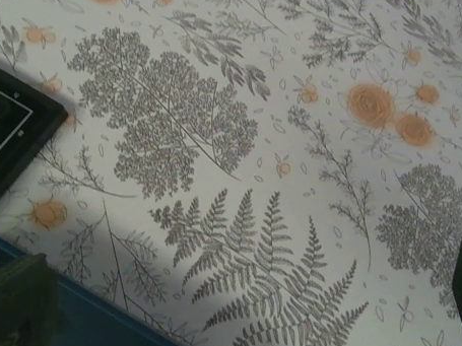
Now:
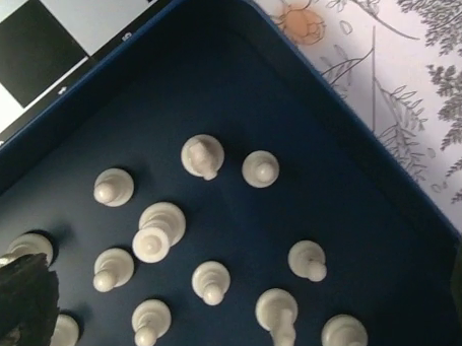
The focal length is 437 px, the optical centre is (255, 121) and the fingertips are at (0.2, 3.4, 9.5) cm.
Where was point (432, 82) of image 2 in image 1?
[154, 222]
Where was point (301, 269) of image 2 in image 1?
out of view
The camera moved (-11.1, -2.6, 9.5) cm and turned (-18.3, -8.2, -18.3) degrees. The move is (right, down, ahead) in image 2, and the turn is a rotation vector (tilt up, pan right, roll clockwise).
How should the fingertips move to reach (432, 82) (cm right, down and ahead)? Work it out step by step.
Same point in image 1: (154, 222)
Lens distortion: small
Corrected for the turn = (154, 222) rotated by (18.3, 8.2, 18.3) degrees = (215, 56)
Disparity in x = 215 − 432 = -217 px
Pixels from centre = 215 − 255 = -40 px
Depth = (focal length × move right − pixels from centre × move ahead) / disparity = (437 × (-11.1) − (-40) × 9.5) / (-217) = (-4850.7 − (-380)) / (-217) = -4470.7 / (-217) = 20.6 cm
Right of the camera = (x − centre x) × depth / focal length = (432 − 255) × 20.6 / 437 = 8.3 cm
Down from the camera = (y − centre y) × depth / focal length = (82 − 121) × 20.6 / 437 = -1.8 cm
Offset = (right, down, depth) − fingertips = (8.3, -1.8, 20.6) − (0.2, 3.4, 9.5) = (8.1, -5.2, 11.1) cm
Between the fingers? no
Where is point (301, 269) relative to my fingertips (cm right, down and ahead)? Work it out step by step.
Same point in image 1: out of view, so can't triangulate
Depth ≈ 18.5 cm
Right of the camera = (x − centre x) × depth / focal length = (301 − 255) × 18.5 / 437 = 1.9 cm
Down from the camera = (y − centre y) × depth / focal length = (269 − 121) × 18.5 / 437 = 6.3 cm
Offset = (right, down, depth) − fingertips = (1.9, 6.3, 18.5) − (0.2, 3.4, 9.5) = (1.7, 2.9, 9.0) cm
Between the fingers? no
